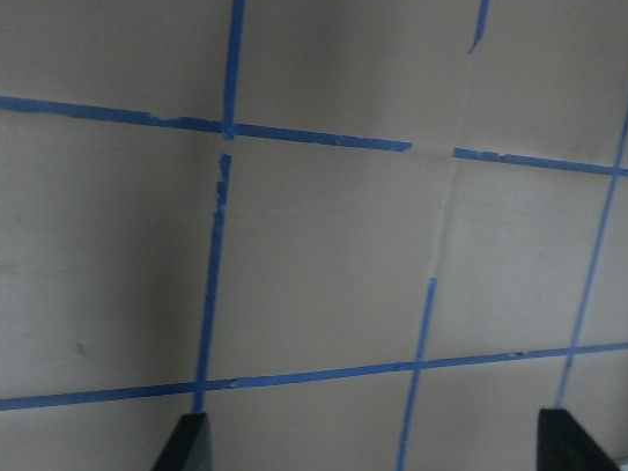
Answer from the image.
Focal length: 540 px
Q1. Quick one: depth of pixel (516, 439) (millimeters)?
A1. Approx. 698 millimeters

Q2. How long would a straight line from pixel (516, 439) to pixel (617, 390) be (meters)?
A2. Approx. 0.176 meters

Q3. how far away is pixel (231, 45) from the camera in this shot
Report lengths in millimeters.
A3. Approx. 446 millimeters

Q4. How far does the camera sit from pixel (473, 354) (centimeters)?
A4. Approx. 64.4 centimeters

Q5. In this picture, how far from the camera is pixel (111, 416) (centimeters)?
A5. Approx. 47.2 centimeters

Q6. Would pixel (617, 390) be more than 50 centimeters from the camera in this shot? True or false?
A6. True

